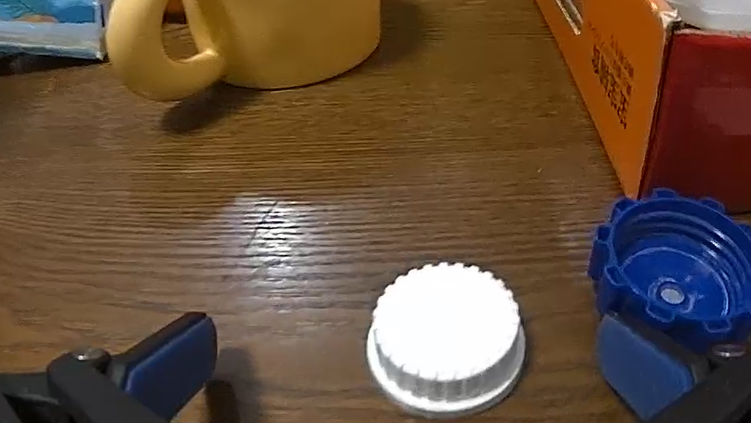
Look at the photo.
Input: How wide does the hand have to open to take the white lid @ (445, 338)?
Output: 3.9 centimeters
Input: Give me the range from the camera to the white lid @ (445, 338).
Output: 14.3 centimeters
